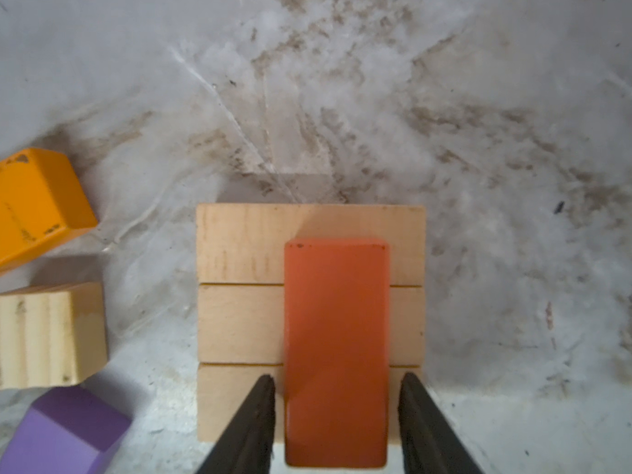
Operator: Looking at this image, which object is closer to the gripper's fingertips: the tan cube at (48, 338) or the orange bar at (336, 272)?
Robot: the orange bar
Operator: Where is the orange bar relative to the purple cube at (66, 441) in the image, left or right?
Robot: right
